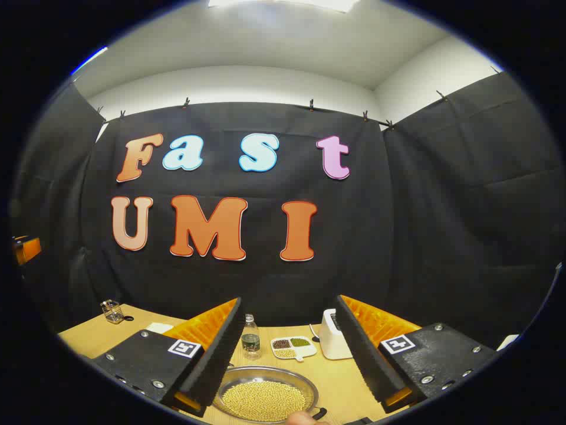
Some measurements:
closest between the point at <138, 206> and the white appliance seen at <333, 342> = white appliance seen at <333, 342>
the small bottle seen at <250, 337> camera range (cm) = 43.7
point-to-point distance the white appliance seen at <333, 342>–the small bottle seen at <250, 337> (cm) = 25.0
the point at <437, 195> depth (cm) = 73.7
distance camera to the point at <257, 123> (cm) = 92.5
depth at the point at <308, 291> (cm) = 82.6
